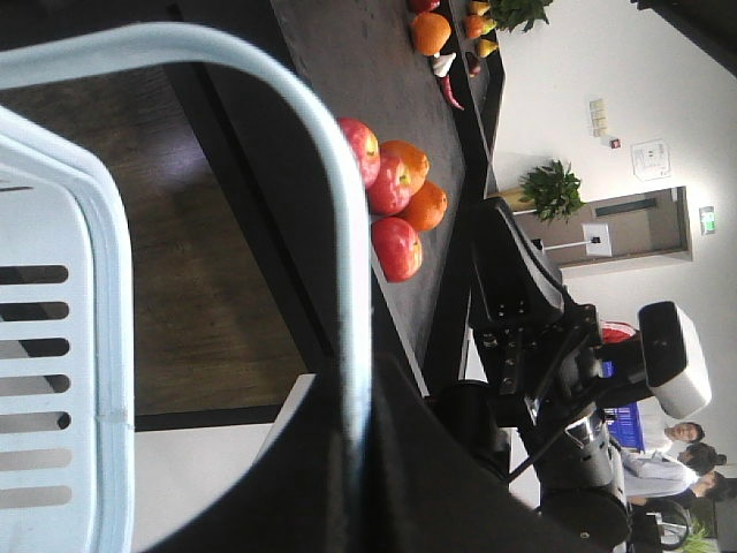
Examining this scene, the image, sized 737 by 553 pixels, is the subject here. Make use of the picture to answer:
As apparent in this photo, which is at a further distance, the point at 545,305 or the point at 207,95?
the point at 207,95

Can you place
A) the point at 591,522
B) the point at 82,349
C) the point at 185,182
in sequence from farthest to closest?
the point at 185,182 > the point at 591,522 > the point at 82,349

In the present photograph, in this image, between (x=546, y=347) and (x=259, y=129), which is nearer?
(x=546, y=347)

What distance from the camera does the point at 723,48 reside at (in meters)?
0.93

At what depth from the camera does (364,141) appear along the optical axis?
73.4 cm

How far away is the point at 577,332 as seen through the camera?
0.36m

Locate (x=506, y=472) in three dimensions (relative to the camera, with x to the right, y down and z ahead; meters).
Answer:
(0.113, 0.162, 0.425)

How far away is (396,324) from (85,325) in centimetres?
53.3

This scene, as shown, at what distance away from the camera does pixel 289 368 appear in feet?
2.93

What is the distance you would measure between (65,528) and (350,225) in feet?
0.80

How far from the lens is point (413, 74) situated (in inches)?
55.23

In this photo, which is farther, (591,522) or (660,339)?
(591,522)

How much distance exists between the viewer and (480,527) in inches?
2.44

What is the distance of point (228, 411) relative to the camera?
3.219 feet

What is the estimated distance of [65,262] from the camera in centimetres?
25.2

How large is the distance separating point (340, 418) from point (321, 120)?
0.175 feet

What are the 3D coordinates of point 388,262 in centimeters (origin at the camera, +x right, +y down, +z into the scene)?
(4.9, 1.0, 80.2)

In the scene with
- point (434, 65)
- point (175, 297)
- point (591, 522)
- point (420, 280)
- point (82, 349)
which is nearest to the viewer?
point (82, 349)

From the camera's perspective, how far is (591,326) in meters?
0.36

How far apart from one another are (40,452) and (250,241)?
0.51m

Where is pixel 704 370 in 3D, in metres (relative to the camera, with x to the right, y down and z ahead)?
(0.200, 0.066, 0.326)

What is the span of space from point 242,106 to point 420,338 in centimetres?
58.1

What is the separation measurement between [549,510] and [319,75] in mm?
656
